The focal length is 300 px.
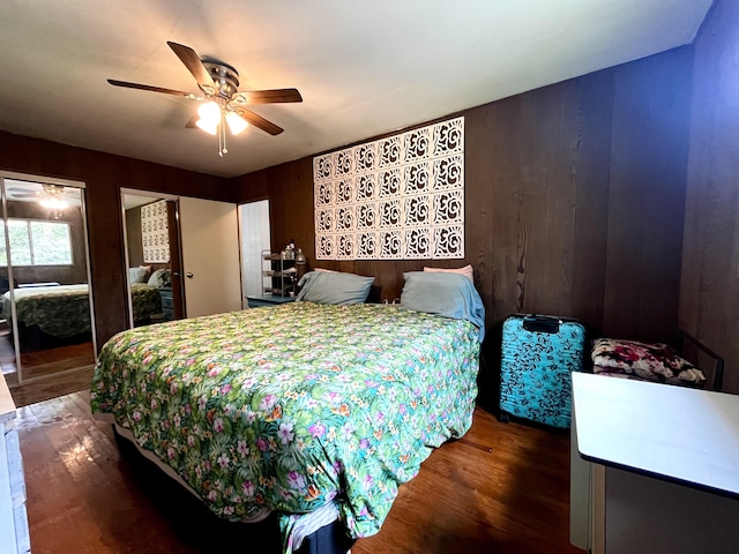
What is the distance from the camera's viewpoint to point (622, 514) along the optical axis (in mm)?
723

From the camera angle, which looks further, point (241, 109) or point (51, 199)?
point (51, 199)

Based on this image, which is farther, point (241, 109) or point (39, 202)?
point (39, 202)

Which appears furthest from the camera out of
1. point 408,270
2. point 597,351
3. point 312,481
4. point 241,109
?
point 408,270

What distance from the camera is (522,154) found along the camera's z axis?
235 cm

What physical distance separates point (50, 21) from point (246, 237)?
11.9ft

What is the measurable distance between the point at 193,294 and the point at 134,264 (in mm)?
1369

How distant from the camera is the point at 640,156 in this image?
194 cm

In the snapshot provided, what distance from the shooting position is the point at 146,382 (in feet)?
4.83

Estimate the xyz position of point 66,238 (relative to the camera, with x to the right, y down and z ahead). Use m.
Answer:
(-3.49, -0.44, 3.45)

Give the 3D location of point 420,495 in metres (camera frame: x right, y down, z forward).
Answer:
(0.26, 1.12, 1.54)

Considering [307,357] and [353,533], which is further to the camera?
[307,357]

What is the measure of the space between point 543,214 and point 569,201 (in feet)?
0.60

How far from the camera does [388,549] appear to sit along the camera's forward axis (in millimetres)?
1256

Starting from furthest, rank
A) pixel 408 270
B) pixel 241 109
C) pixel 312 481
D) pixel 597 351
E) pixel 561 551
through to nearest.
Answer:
pixel 408 270 > pixel 241 109 > pixel 597 351 > pixel 561 551 > pixel 312 481

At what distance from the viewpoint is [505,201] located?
2.44 m

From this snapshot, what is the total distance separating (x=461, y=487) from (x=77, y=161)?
15.5 feet

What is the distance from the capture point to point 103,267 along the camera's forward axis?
137 inches

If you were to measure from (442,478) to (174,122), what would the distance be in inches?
138

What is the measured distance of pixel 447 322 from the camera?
2.09 m

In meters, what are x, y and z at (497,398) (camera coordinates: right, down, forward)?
(1.05, 1.00, 2.47)

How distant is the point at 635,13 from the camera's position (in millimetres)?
1543

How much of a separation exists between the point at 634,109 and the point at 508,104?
81 centimetres
